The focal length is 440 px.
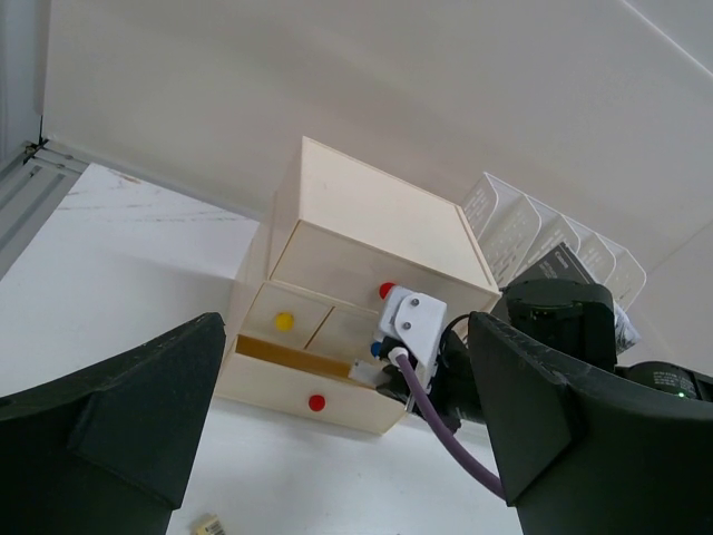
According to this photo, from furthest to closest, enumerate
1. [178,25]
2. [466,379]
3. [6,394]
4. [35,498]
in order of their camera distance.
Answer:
[178,25] > [6,394] > [466,379] > [35,498]

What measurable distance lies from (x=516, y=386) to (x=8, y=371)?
472mm

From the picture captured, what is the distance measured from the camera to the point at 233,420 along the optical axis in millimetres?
472

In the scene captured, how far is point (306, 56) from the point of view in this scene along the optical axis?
61.5cm

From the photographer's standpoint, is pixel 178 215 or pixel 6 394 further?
pixel 178 215

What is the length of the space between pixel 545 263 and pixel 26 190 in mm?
741

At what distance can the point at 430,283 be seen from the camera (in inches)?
17.08

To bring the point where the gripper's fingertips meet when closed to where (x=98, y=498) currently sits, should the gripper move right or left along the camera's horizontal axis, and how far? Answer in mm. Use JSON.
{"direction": "left", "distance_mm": 42}

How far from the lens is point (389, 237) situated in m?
0.42

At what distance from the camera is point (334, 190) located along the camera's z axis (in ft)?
1.45

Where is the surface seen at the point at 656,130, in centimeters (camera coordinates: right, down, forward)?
(51.1, -24.5, 74.1)

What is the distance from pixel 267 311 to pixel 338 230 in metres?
0.12

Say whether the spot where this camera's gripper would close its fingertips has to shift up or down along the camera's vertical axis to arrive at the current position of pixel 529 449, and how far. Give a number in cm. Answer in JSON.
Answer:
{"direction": "down", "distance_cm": 2.2}

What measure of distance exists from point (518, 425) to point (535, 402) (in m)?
0.01

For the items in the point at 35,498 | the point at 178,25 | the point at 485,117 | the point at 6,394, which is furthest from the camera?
the point at 485,117

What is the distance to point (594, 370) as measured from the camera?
3.48 inches

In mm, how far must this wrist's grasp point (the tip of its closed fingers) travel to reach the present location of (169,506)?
72

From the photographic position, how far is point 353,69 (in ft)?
2.07

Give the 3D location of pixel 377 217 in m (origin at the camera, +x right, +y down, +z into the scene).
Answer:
(0.018, -0.056, 0.441)

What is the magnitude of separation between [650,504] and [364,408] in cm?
47.3

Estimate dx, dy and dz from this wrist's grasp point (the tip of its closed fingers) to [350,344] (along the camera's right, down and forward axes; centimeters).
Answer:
(-0.4, 6.3, 33.5)

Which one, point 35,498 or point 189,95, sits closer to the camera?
point 35,498

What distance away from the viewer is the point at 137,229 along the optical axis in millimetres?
601

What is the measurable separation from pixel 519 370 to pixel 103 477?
8.8 cm

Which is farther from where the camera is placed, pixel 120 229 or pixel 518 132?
pixel 518 132

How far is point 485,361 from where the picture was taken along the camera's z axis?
0.13 meters

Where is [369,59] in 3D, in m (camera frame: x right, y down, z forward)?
(0.014, -0.309, 0.626)
